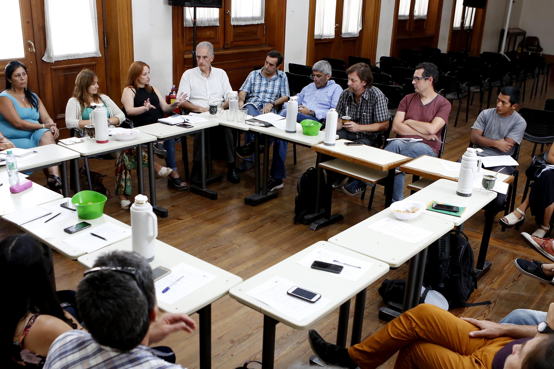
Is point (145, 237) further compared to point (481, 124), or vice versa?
point (481, 124)

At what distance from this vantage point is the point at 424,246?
2608mm

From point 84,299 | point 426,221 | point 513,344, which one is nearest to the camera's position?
point 84,299

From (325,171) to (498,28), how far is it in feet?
37.8

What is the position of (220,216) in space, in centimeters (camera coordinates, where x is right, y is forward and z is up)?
(-47, 441, -27)

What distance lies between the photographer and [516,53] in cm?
1294

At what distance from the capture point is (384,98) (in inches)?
184

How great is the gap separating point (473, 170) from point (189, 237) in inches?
81.1

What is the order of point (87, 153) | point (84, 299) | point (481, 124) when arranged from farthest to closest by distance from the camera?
point (481, 124), point (87, 153), point (84, 299)

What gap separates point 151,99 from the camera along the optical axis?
16.3 ft

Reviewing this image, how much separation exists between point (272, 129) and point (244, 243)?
3.64 feet

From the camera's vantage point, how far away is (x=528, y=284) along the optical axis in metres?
3.63

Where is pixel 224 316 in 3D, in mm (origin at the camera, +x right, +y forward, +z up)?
(-310, 3087, -773)

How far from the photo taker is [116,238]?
8.10ft

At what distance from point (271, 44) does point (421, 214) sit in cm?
548

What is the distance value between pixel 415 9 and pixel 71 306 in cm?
1038

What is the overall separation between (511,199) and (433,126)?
1.02 metres

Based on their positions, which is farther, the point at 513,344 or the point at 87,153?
the point at 87,153

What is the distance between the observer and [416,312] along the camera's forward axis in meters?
2.24

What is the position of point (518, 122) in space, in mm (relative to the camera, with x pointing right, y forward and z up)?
(1965, 4464, 504)

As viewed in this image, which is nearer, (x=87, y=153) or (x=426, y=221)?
(x=426, y=221)

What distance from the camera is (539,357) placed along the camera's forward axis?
1382mm

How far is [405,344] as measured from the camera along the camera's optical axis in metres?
2.24
